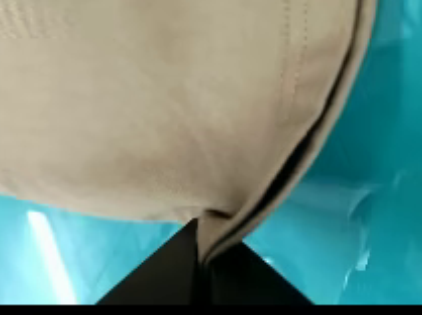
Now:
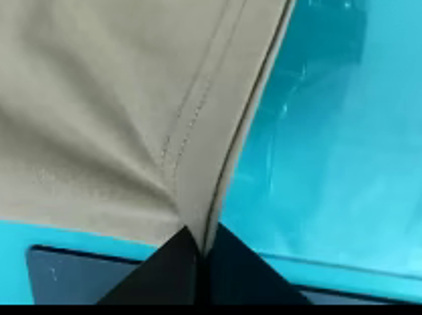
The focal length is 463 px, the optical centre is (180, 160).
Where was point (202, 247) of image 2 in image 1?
on the gripper
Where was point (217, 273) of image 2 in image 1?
on the gripper
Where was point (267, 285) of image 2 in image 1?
on the gripper
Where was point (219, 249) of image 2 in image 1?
on the gripper
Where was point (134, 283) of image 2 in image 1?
on the gripper
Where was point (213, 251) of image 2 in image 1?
on the gripper
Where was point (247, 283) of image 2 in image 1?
on the gripper
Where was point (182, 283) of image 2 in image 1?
on the gripper
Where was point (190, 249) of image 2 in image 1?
on the gripper
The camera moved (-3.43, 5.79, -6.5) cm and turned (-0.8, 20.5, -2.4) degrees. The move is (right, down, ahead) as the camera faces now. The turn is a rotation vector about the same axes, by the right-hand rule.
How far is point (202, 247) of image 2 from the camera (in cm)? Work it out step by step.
Match in image 1: it moves with the camera, so can't triangulate
Depth ≈ 14.2 cm
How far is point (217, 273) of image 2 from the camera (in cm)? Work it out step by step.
Match in image 1: it moves with the camera, so can't triangulate
Depth ≈ 12.5 cm
